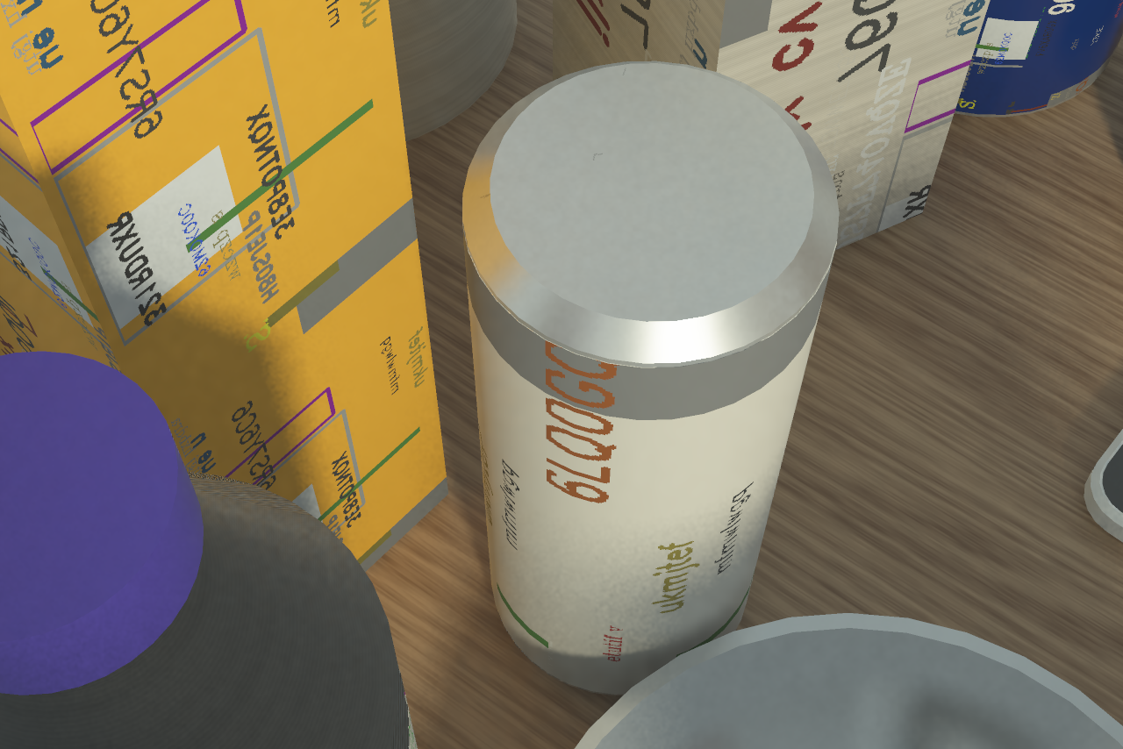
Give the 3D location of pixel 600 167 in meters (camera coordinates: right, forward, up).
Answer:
(0.005, 0.229, 0.029)

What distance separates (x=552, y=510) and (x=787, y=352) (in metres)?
0.053

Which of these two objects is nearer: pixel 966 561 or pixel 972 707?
pixel 972 707

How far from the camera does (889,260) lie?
1.263ft

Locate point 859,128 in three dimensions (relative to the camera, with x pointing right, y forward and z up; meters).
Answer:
(0.063, 0.346, 0.052)

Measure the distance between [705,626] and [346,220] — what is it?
10.8 centimetres

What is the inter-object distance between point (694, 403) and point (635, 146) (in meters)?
0.037

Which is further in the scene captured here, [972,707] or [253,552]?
[972,707]

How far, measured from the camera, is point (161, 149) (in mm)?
206

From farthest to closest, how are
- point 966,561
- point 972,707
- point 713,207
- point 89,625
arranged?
point 966,561 > point 972,707 > point 713,207 > point 89,625

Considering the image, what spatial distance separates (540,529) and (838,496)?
4.02 inches

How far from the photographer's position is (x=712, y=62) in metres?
0.306

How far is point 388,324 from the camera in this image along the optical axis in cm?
28.3

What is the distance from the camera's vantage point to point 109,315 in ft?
0.719

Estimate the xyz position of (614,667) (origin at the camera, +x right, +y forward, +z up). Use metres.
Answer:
(0.010, 0.312, -0.056)

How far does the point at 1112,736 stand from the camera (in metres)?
0.293

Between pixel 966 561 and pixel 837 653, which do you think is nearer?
pixel 837 653

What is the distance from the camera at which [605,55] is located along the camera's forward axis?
0.358 metres

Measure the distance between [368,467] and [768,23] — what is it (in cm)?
11.2

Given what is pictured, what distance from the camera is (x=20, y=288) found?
0.240 m

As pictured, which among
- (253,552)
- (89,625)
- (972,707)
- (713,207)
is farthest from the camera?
(972,707)

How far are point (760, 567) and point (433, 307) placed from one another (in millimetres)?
96

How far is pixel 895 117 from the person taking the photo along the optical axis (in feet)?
1.146
